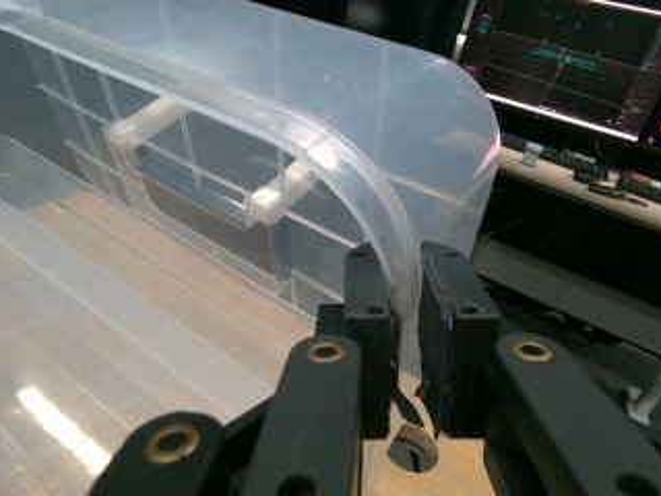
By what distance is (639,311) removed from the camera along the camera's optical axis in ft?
4.584

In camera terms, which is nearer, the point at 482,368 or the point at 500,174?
the point at 482,368

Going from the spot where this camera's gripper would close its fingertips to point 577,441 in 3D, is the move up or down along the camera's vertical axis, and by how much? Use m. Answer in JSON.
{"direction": "down", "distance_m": 0.016}

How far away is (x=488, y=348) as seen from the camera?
0.075 meters

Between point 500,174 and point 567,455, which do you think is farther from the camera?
point 500,174

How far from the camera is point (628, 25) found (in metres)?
1.201

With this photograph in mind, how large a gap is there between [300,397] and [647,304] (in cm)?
172.0

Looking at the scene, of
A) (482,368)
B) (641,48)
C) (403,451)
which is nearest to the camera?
(482,368)

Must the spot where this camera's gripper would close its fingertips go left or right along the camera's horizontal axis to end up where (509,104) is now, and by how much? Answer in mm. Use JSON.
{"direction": "right", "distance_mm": 570}

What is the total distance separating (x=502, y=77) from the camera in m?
1.417

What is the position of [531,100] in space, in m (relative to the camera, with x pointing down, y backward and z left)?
(-0.476, -1.395, -0.649)

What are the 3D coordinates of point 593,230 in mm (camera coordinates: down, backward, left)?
(-69, -1687, -1036)

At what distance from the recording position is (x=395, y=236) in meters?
0.094

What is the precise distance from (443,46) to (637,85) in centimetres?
64.1

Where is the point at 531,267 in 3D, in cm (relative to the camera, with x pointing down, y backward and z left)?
(7.0, -154.8, -71.8)

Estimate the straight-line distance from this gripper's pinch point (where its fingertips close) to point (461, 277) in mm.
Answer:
26

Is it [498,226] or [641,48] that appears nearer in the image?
[641,48]

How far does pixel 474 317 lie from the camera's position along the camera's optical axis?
0.074m

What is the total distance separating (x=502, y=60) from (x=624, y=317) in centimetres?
94.0

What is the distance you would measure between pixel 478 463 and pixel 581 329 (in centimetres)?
177.4

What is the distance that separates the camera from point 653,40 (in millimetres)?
1182

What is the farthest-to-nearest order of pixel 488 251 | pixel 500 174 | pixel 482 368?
pixel 488 251, pixel 500 174, pixel 482 368

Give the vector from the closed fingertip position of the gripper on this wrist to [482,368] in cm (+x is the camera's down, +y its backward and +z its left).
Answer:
(1.4, 3.6, -0.9)

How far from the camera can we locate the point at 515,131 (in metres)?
1.481

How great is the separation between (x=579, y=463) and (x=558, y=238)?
191.3 cm

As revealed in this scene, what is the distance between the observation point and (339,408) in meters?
0.059
